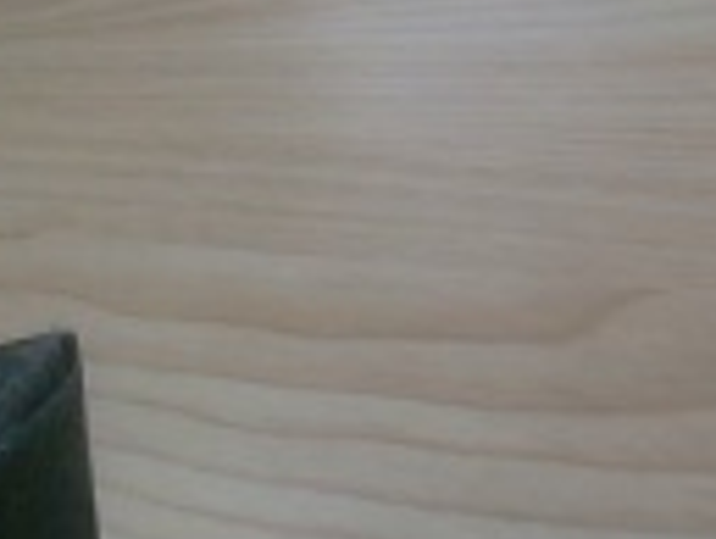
Let me know whether point (602, 180) is farther from the camera than 5 in.
1) No
2) Yes
Answer:
2
Given point (36, 91) and point (535, 502), return the one farther from the camera.
1) point (535, 502)
2) point (36, 91)
Answer:
2
From the camera's point of view, is point (202, 469) more than 10 in away?
1) Yes
2) No
Answer:
2
Checking: how far is point (269, 102) from my camera right now?
1) 19.3 in
2) 3.3 in
3) 10.8 in
4) 6.0 in
Answer:
3
Camera-wise, point (691, 525) or point (502, 258), which is closer?
1) point (502, 258)
2) point (691, 525)
Answer:
2
